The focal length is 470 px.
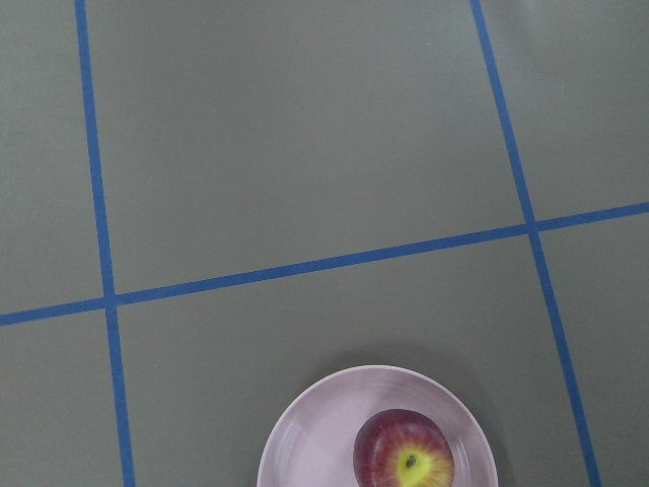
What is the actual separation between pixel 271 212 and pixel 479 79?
25.0 centimetres

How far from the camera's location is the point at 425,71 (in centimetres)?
47.7

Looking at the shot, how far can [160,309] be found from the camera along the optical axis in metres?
0.432

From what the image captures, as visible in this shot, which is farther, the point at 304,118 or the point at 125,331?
the point at 304,118

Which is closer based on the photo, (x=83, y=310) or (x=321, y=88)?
(x=83, y=310)

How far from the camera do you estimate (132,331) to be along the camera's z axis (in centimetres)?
42.8

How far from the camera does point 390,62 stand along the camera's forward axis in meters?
0.478

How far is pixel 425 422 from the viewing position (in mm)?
364

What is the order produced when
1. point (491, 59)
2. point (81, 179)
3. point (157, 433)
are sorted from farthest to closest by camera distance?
point (491, 59)
point (81, 179)
point (157, 433)

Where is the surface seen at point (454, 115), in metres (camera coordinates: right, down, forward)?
(0.130, -0.130, 0.470)

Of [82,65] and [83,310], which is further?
[82,65]

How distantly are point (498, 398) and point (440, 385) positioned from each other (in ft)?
0.216

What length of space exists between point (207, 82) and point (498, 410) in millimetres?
417

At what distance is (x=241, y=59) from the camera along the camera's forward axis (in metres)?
0.474

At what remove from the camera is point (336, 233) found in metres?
0.448

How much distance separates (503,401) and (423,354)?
3.27 inches

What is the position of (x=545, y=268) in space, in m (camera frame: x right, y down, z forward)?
(0.210, 0.022, 0.448)

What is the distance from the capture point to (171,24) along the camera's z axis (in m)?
0.478

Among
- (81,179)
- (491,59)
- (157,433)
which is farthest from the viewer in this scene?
(491,59)

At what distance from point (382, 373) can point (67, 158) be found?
359mm

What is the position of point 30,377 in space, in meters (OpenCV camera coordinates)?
(-0.262, 0.118, 0.419)

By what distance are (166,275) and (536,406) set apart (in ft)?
1.180

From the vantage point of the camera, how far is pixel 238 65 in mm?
472
